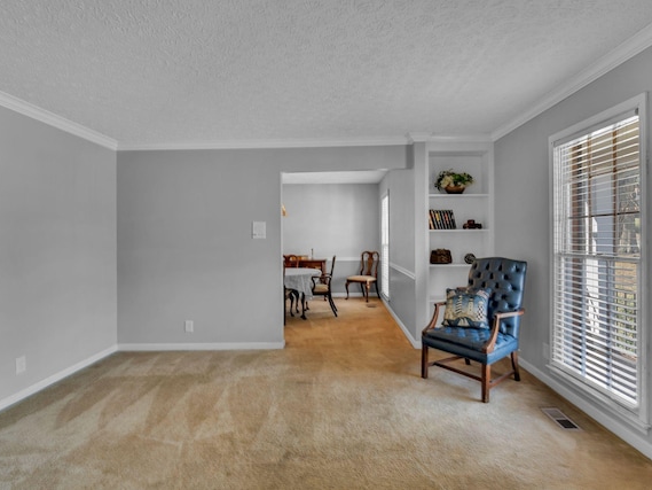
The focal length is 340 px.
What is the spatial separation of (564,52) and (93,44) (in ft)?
9.73

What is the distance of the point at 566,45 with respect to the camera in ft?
6.75

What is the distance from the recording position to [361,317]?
563cm

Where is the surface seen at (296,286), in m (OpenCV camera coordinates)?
(-0.44, 0.63, 5.16)

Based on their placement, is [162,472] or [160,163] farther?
[160,163]

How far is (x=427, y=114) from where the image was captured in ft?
10.7

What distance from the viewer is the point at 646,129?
1948 mm

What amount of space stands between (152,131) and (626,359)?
181 inches

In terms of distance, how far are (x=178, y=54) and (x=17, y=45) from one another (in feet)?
3.00

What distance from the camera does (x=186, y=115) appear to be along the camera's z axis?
3.25m

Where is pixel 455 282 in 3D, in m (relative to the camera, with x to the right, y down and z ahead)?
(1.66, 0.48, 4.20)

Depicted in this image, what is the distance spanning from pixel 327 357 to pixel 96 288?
268 centimetres

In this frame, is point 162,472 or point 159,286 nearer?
point 162,472

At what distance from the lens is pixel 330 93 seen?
2.79 m

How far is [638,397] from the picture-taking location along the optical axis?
6.64 feet

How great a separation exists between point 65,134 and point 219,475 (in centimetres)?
344

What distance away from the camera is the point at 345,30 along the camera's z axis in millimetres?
1931

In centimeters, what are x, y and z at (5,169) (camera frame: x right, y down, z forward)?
(-261, -62, 286)

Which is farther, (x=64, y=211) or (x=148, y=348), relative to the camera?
(x=148, y=348)

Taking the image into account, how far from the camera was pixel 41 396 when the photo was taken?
3.02 metres

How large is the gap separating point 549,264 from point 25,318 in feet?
15.1

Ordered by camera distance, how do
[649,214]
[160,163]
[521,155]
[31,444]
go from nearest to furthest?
[649,214], [31,444], [521,155], [160,163]

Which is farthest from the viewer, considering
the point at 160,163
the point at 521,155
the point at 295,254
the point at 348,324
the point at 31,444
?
the point at 295,254
